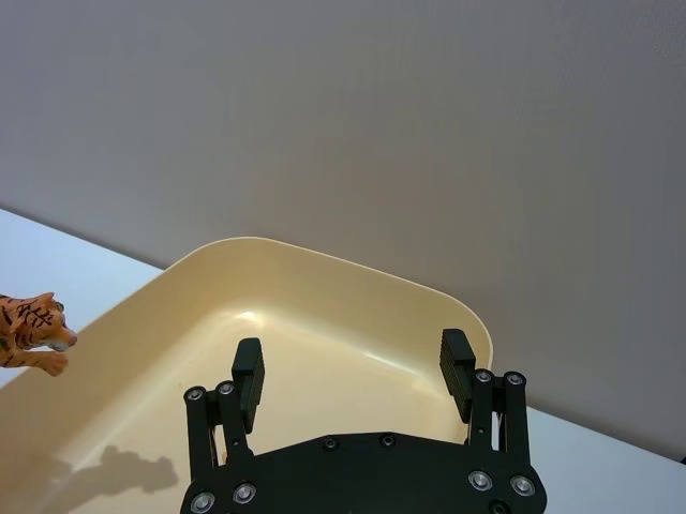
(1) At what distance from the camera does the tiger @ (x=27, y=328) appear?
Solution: I'd say 6.7 inches.
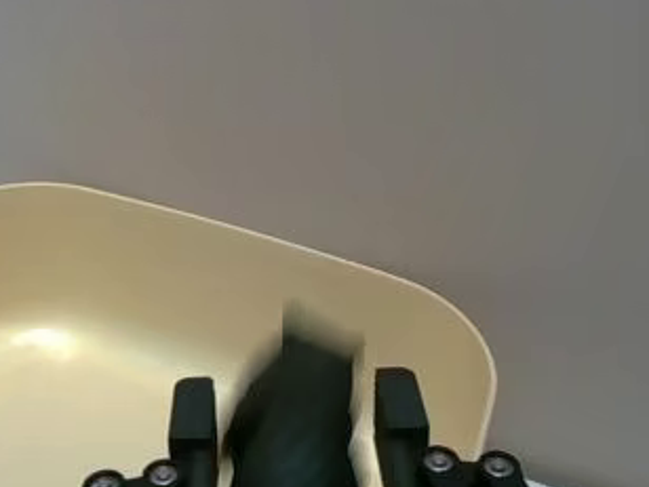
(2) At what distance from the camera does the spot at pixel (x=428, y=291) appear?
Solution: I'd say 12.3 inches.
